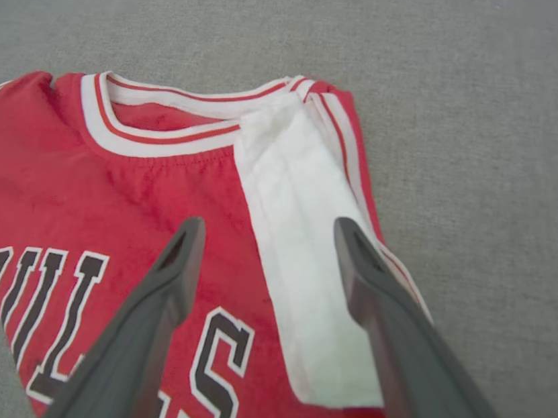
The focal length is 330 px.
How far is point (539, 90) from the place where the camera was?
207 millimetres

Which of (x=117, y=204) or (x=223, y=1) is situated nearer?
(x=117, y=204)

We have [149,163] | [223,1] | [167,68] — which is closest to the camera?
[149,163]

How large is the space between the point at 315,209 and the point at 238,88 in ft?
0.396

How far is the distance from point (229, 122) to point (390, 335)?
13.3 centimetres

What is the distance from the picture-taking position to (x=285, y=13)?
0.249 metres

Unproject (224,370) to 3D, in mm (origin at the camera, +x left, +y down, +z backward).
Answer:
(23, 67, -134)

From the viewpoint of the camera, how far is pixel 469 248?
0.171 meters

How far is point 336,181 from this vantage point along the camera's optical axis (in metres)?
0.142

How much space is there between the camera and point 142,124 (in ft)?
0.628

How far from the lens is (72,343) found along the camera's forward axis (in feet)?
0.426

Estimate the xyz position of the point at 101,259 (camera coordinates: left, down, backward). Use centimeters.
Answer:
(7.8, 2.2, -14.0)

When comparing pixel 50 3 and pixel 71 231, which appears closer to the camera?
pixel 71 231

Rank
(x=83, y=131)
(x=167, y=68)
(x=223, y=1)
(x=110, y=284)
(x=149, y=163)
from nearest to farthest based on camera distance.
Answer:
(x=110, y=284) → (x=149, y=163) → (x=83, y=131) → (x=167, y=68) → (x=223, y=1)

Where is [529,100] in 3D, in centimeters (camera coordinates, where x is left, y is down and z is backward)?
(-15.5, -6.7, -20.3)

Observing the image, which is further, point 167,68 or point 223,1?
point 223,1

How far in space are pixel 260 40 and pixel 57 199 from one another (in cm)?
17.3

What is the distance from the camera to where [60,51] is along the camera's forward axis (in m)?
0.250

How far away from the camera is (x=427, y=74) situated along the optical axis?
0.704 ft

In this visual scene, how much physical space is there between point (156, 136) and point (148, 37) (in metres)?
0.126

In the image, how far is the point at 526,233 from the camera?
0.564 ft

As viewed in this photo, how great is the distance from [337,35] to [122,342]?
240 millimetres

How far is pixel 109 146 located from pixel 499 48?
25.8 centimetres
